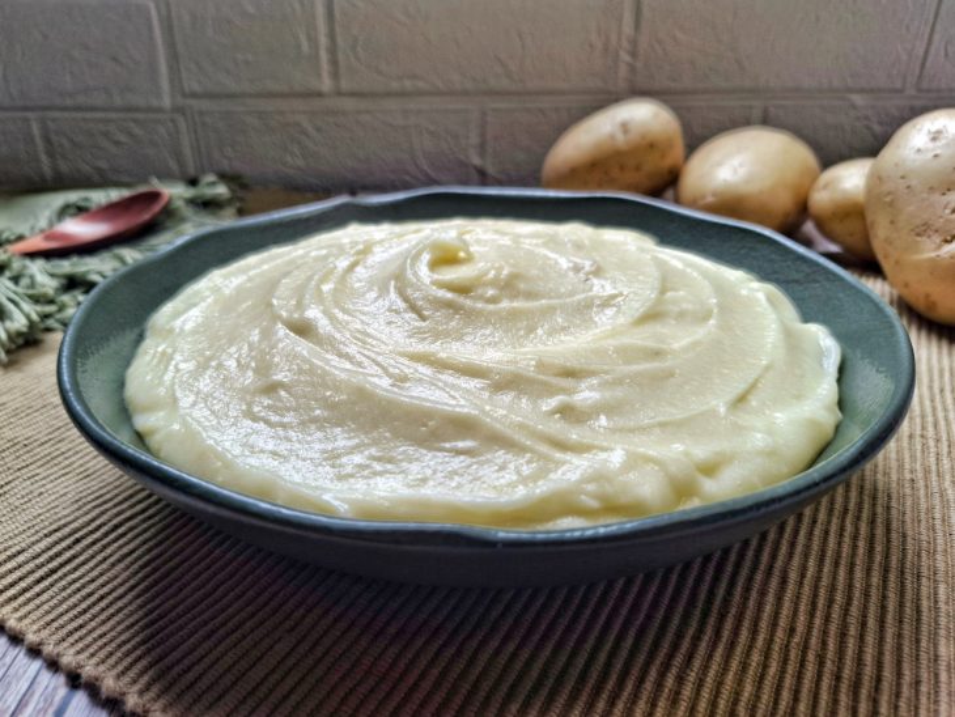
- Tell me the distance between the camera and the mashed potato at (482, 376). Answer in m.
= 0.332
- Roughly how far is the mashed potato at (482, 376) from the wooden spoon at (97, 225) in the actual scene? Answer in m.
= 0.282
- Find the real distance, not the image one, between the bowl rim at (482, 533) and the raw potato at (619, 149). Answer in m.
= 0.320
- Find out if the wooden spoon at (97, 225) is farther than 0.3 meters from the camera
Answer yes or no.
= yes
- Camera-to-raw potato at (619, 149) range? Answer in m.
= 0.548
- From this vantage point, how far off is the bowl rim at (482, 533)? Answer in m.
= 0.264
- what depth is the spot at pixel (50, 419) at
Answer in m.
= 0.390
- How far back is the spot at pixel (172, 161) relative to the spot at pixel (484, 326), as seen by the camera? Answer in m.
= 0.285
